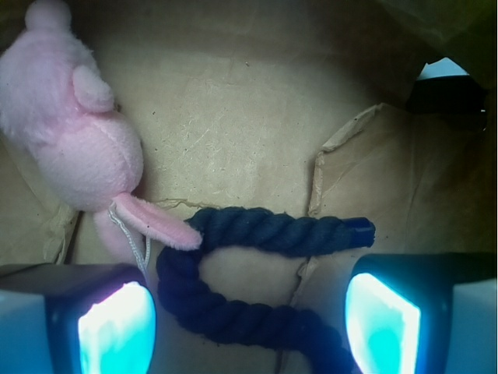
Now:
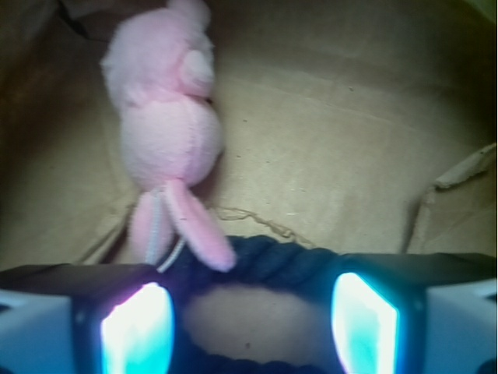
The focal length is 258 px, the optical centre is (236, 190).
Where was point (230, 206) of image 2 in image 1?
[161, 197]
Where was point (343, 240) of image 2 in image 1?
[262, 204]
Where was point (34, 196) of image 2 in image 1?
out of view
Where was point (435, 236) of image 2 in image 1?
[329, 186]
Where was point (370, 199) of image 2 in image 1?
[277, 166]
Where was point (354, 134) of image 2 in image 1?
[256, 109]
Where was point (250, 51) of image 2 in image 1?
[143, 35]
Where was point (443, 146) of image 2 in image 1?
[329, 107]
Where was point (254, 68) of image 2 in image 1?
[151, 53]
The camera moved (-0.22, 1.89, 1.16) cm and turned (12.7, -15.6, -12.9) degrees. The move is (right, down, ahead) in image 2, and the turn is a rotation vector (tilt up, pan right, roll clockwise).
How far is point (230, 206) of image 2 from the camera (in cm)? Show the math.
Same point in image 1: (161, 197)
Lens distortion: small
With the camera's turn undone = (161, 197) rotated by (-12.7, 15.6, 12.9) degrees = (226, 245)
Disparity in y = 245 - 206 = 39 px
Pixels from centre = 245 - 190 = 55 px
Depth = (focal length · move down - pixels from centre · move ahead) / disparity = (258 · 1.89 - 55 · 1.16) / 39 = (487.62 - 63.8) / 39 = 423.82 / 39 = 10.9 cm
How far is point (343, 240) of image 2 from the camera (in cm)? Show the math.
Same point in image 1: (262, 204)
Lens distortion: small
With the camera's turn undone = (262, 204) rotated by (-12.7, 15.6, 12.9) degrees = (328, 281)
Disparity in y = 281 - 240 = 41 px
Pixels from centre = 281 - 190 = 91 px
Depth = (focal length · move down - pixels from centre · move ahead) / disparity = (258 · 1.89 - 91 · 1.16) / 41 = (487.62 - 105.56) / 41 = 382.06 / 41 = 9.3 cm
